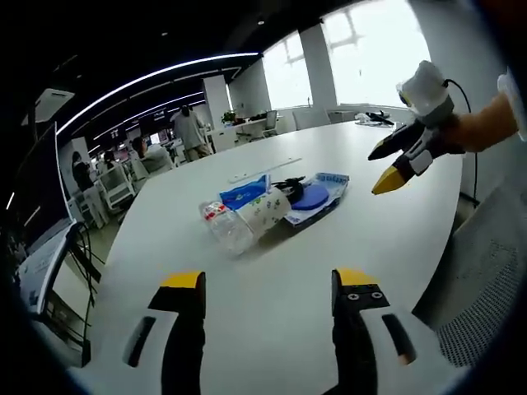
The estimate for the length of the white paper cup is 3 in.
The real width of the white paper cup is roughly 2 in.
